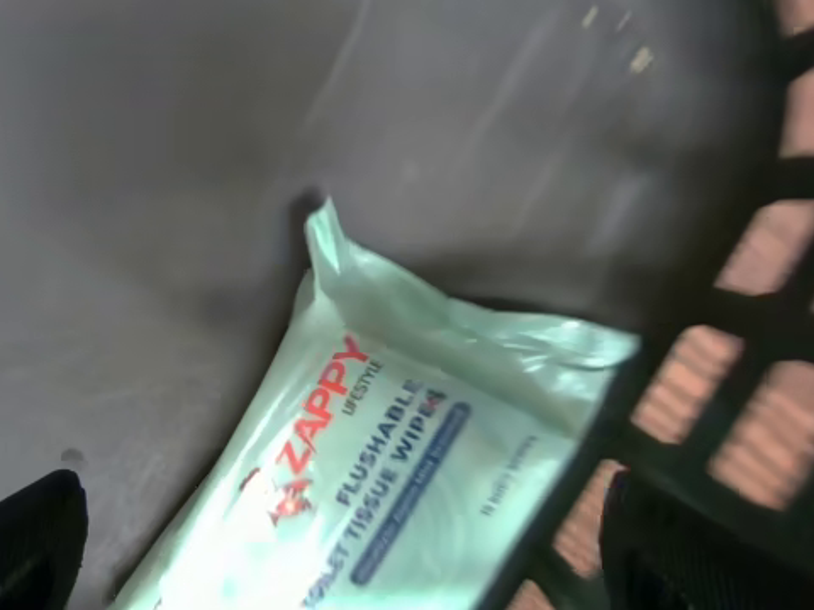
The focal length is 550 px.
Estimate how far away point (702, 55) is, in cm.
12.1
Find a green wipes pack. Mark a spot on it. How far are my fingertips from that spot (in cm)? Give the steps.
Where the fingertips would meet: at (329, 502), depth ≈ 9.5 cm
Green wipes pack: at (360, 509), depth ≈ 13.1 cm
Ahead = object depth - fingertip depth = 13.1 - 9.5 = 3.6 cm
Right of the fingertips ≈ 0.7 cm
Down from the fingertips ≈ 1.4 cm
Total distance = √(ahead² + right² + down²) = √(3.6² + 0.7² + 1.4²) = 3.9 cm
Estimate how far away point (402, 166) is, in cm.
13.2
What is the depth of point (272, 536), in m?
0.13
